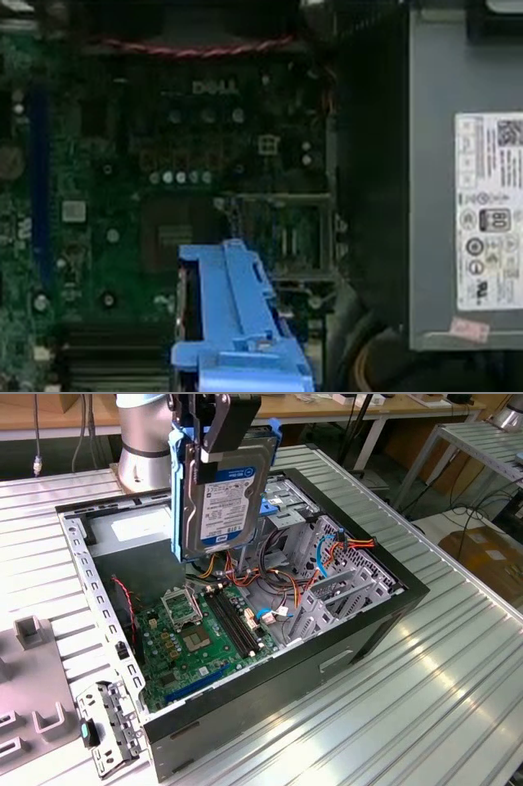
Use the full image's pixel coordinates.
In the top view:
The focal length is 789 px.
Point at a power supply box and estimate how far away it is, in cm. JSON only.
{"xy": [506, 179], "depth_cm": 30.8}
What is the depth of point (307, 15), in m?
0.32
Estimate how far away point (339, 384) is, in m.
0.45
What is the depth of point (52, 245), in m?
0.45
